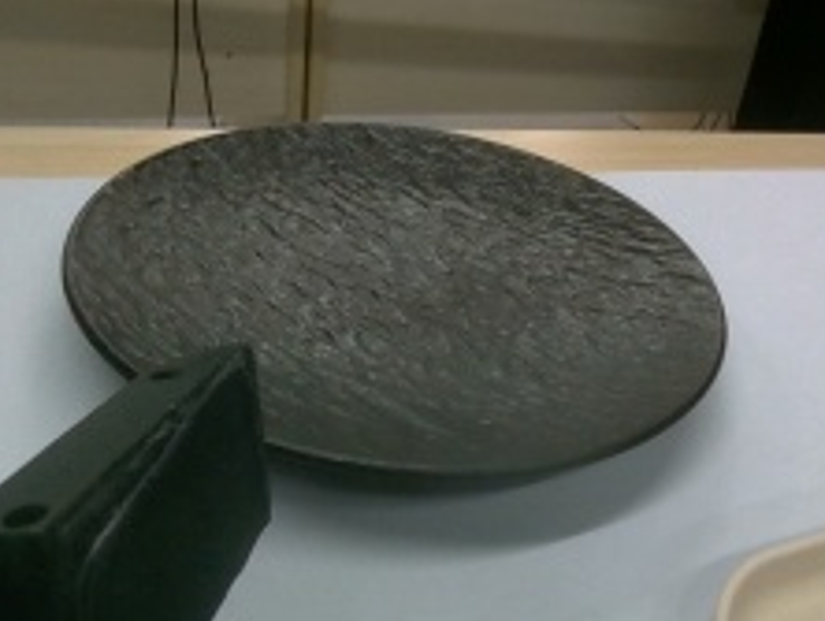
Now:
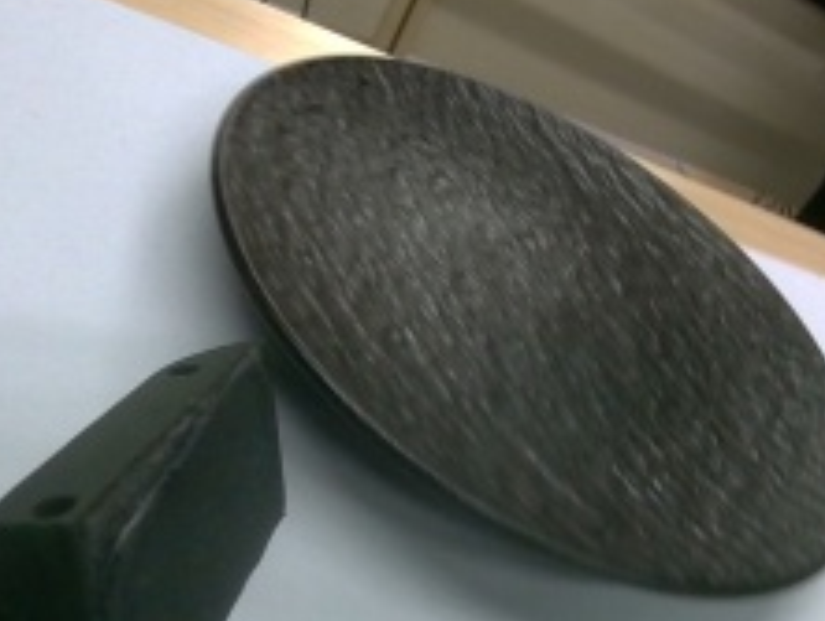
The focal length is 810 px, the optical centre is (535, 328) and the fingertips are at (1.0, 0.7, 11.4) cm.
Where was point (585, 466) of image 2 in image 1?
[453, 401]
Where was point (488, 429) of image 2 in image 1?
[358, 401]
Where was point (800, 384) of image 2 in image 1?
[659, 271]
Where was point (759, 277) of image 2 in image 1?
[613, 195]
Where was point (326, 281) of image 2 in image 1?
[189, 335]
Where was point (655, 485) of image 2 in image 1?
[521, 395]
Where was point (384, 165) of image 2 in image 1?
[234, 225]
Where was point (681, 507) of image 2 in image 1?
[546, 405]
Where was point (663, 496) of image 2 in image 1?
[528, 402]
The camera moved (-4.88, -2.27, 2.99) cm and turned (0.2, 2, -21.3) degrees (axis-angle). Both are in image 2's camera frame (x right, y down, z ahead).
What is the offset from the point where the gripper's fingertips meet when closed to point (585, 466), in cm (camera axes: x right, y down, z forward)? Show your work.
Same point in image 1: (453, 401)
Lens distortion: small
Without the rotation = (453, 401) rotated by (-0.2, -2, 21.3) degrees = (403, 364)
Disparity in x = 403 − 585 = -182 px
Pixels from centre = 403 − 535 = -132 px
Depth = (focal length × move right − pixels from centre × move ahead) ÷ disparity = (810 × (-4.88) − (-132) × 2.99) ÷ (-182) = (-3952.8 − (-394.68)) ÷ (-182) = -3558.12 ÷ (-182) = 19.6 cm
Right of the camera = (x − centre x) × depth ÷ focal length = (585 − 535) × 19.6 ÷ 810 = 1.2 cm
Down from the camera = (y − centre y) × depth ÷ focal length = (466 − 328) × 19.6 ÷ 810 = 3.3 cm
From the fingertips = (right, down, depth) − fingertips = (1.2, 3.3, 19.6) − (1.0, 0.7, 11.4) = (0.2, 2.6, 8.2) cm
Is that point where the fingertips would close? no
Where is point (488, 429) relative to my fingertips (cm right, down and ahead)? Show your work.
Same point in image 1: (358, 401)
Lens distortion: small
Without the rotation = (358, 401) rotated by (-0.2, -2, 21.3) degrees = (314, 329)
Disparity in x = 314 − 488 = -174 px
Pixels from centre = 314 − 535 = -221 px
Depth = (focal length × move right − pixels from centre × move ahead) ÷ disparity = (810 × (-4.88) − (-221) × 2.99) ÷ (-174) = (-3952.8 − (-660.79)) ÷ (-174) = -3292.01 ÷ (-174) = 18.9 cm
Right of the camera = (x − centre x) × depth ÷ focal length = (488 − 535) × 18.9 ÷ 810 = -1.1 cm
Down from the camera = (y − centre y) × depth ÷ focal length = (429 − 328) × 18.9 ÷ 810 = 2.4 cm
From the fingertips = (right, down, depth) − fingertips = (-1.1, 2.4, 18.9) − (1.0, 0.7, 11.4) = (-2.1, 1.7, 7.5) cm
Is that point where the fingertips would close? no
